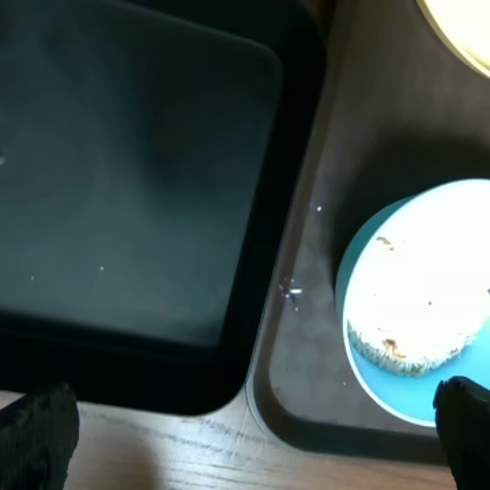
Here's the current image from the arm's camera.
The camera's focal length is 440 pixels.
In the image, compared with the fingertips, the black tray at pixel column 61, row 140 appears higher.
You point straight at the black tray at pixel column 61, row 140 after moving 9 cm to the left and 2 cm up.
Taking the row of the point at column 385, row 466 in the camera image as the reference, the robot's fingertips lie above it.
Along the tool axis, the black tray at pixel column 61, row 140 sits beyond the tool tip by 14 cm.
